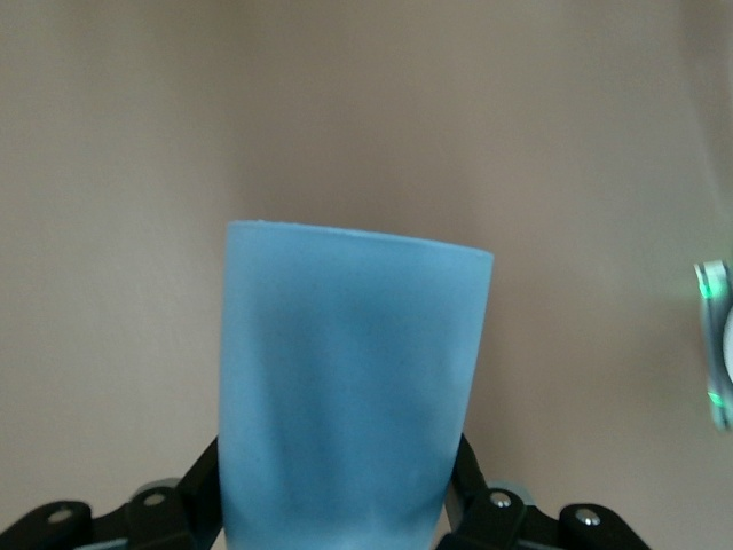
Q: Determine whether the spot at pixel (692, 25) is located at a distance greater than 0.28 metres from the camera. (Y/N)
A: Y
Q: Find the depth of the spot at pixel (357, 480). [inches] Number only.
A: 4.3
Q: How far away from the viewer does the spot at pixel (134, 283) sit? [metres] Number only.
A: 0.361
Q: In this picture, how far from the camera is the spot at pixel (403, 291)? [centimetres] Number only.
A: 10.5
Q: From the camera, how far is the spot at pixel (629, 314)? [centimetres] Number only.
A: 49.2
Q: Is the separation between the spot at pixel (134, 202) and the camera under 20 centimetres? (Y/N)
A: N
